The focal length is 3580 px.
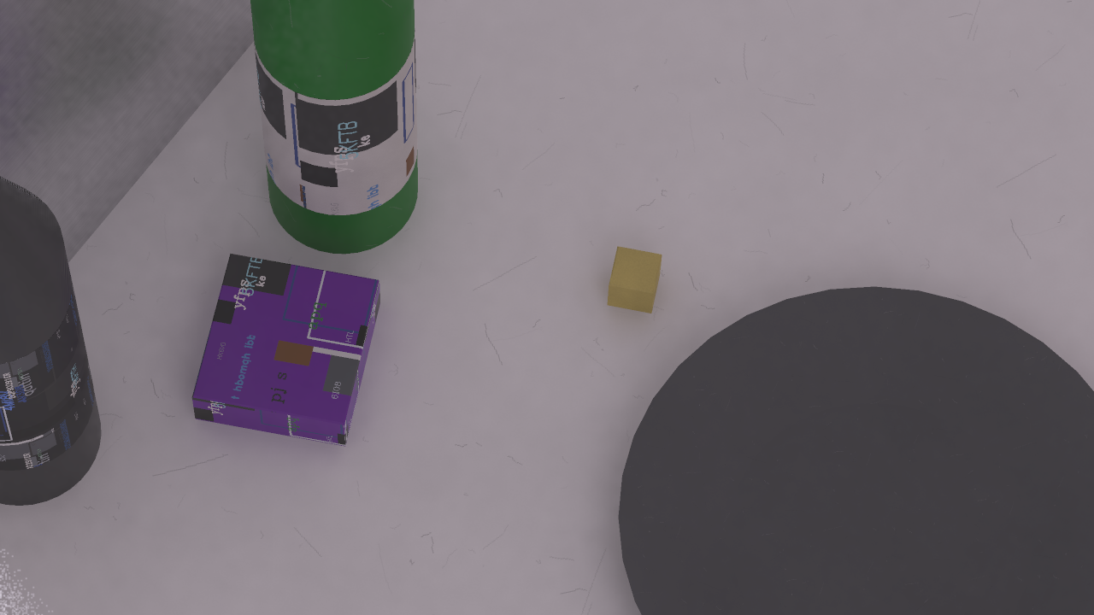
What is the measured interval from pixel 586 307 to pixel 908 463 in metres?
0.180

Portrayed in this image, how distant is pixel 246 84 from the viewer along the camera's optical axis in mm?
1847

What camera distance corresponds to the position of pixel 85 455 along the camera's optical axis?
1.728 m

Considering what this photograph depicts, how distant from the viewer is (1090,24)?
1876 mm

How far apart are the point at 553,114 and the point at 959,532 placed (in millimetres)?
307

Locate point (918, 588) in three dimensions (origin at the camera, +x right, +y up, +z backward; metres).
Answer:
(0.178, -0.135, -1.719)

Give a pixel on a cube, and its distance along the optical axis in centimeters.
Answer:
(634, 279), 177.3 centimeters

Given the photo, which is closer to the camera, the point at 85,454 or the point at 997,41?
the point at 85,454

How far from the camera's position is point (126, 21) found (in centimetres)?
170.2

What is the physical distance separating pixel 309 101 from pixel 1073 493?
41.6 centimetres

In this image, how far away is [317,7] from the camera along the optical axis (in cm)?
162.0

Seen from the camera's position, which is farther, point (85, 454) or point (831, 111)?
point (831, 111)

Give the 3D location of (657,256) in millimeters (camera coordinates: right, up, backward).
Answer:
(55, 25, -1779)

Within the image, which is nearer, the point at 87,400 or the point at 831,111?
the point at 87,400

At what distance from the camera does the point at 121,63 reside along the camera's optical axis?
1.723 m

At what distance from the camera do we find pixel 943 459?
68.95 inches

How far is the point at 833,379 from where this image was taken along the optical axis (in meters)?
1.766

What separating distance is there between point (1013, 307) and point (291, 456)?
14.53 inches
